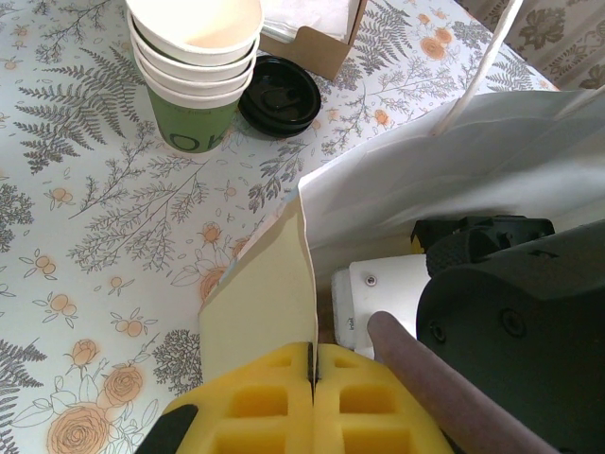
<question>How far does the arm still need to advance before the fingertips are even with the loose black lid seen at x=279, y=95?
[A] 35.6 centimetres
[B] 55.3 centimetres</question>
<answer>A</answer>
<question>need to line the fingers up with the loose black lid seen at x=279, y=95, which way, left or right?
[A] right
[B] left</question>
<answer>B</answer>
